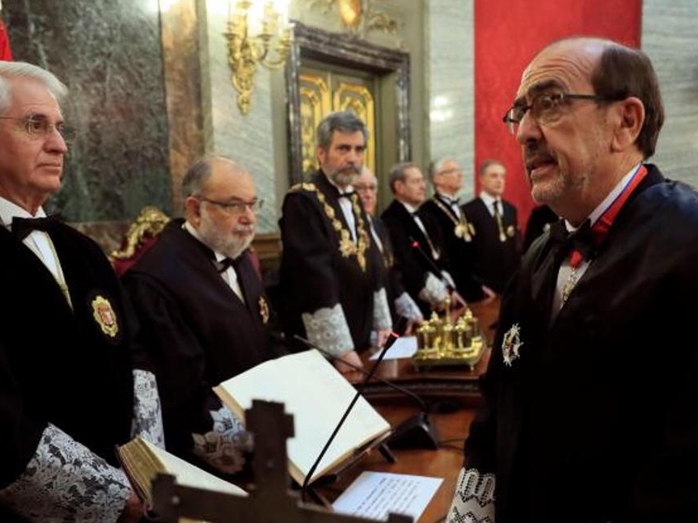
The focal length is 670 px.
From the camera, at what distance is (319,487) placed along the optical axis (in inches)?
67.6

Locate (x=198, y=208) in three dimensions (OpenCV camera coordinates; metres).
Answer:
(-0.57, -0.20, 2.58)

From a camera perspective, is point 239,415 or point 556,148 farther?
point 239,415

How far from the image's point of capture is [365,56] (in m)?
6.36

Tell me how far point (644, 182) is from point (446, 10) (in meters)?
6.49

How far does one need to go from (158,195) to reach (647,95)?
11.0ft

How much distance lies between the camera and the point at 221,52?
4.60 m

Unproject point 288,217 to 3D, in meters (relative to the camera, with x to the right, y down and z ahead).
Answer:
(-0.33, -0.24, 3.68)

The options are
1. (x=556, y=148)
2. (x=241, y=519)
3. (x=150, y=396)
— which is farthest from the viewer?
(x=150, y=396)

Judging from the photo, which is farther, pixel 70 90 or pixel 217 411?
pixel 70 90

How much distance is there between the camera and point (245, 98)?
4776mm

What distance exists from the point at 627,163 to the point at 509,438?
59cm

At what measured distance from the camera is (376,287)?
4.07 metres

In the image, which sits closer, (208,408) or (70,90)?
(208,408)

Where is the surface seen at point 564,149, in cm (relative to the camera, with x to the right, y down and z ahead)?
(41, -22, 128)

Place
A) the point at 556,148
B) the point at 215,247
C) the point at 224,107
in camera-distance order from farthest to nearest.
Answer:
the point at 224,107 → the point at 215,247 → the point at 556,148

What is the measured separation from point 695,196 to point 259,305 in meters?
1.84

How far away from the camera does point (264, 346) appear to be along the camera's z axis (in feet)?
8.43

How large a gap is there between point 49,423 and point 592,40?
1.53 meters

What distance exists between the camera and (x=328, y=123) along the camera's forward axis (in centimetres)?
378

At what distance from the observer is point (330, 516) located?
60 centimetres

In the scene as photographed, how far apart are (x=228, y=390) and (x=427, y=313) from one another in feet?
12.3

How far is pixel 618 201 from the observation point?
1.27 m
